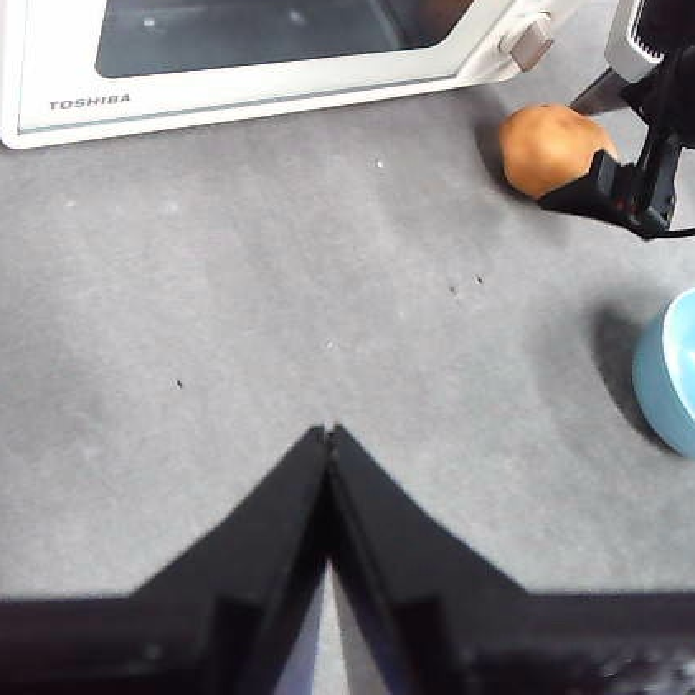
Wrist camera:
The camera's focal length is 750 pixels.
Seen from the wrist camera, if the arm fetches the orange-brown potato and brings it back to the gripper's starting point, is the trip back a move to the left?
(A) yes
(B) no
A
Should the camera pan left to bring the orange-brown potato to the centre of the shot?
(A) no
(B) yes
A
